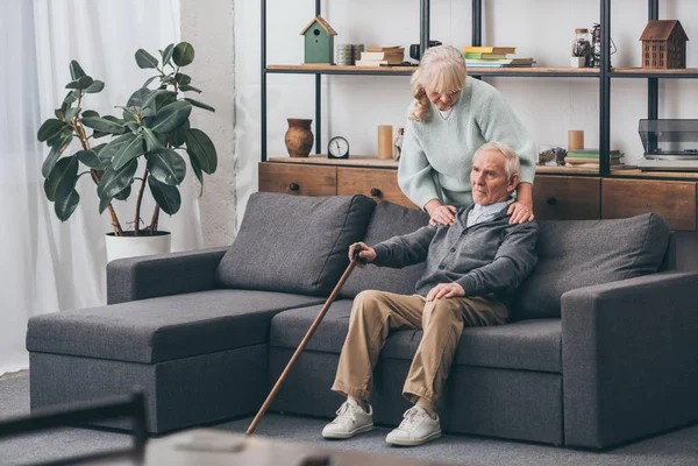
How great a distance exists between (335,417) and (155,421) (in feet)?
2.08

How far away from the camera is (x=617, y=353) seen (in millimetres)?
5012

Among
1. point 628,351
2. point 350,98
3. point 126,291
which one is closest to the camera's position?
point 628,351

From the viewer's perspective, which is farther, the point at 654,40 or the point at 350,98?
the point at 350,98

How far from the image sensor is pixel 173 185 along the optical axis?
6.92 m

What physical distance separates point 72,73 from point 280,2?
4.46 feet

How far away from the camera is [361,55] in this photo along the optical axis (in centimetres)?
719

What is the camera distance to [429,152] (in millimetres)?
5986

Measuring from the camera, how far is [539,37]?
6.87 meters

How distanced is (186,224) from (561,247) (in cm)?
281

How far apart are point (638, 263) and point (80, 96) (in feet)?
8.74

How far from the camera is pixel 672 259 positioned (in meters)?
5.65

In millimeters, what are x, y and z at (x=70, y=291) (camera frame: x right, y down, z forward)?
(-1266, 267, 7311)

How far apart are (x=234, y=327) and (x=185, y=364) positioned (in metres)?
0.27

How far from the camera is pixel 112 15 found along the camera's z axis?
750 centimetres

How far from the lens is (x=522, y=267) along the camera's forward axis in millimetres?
5404

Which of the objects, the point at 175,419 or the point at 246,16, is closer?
the point at 175,419

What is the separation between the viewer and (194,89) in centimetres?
726

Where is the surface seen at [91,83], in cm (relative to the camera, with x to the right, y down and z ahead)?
(-111, -64, 691)

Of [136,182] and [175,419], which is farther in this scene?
[136,182]

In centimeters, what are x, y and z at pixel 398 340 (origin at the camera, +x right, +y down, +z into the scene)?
(17, 36, 537)

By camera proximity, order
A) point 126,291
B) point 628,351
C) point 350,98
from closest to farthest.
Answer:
point 628,351 < point 126,291 < point 350,98

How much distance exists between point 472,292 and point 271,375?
939 millimetres
